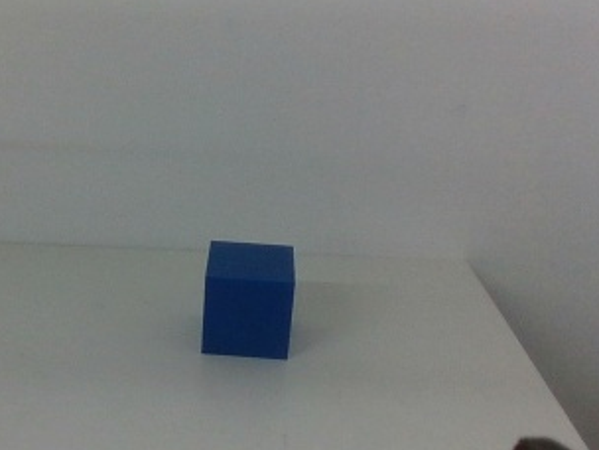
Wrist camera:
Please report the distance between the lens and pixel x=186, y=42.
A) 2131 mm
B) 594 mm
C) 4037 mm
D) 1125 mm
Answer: B)
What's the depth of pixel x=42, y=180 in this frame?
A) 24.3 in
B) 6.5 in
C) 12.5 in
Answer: A)
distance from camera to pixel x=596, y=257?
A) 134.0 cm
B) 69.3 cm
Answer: B)
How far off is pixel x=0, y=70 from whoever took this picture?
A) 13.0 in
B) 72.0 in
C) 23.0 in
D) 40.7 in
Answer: C)
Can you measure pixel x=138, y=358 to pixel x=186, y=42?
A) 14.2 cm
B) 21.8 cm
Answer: B)
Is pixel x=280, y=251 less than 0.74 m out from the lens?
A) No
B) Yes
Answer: B)
